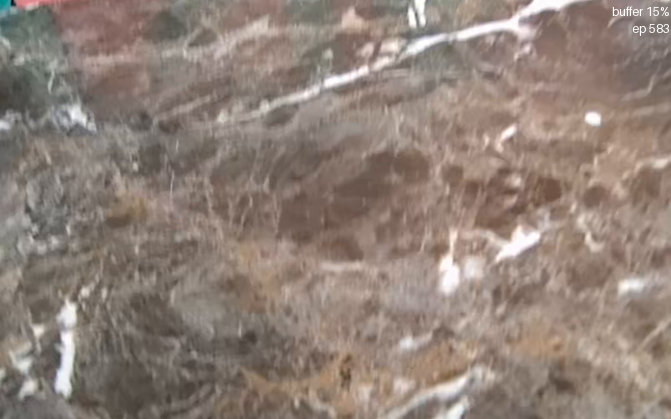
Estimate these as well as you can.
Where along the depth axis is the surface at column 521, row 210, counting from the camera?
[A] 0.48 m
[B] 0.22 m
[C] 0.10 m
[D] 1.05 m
[B] 0.22 m
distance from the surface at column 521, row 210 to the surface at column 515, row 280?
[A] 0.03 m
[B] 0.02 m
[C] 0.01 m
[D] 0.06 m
[A] 0.03 m
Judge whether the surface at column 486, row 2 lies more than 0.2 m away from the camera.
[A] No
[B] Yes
[B] Yes
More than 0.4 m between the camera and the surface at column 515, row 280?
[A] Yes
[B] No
[B] No
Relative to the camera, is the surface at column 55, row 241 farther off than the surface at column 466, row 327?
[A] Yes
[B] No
[A] Yes
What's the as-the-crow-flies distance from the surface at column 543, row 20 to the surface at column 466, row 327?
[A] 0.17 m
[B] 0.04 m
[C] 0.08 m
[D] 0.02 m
[A] 0.17 m
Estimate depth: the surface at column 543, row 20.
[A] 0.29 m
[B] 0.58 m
[A] 0.29 m
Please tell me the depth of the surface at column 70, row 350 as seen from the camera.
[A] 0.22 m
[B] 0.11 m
[A] 0.22 m
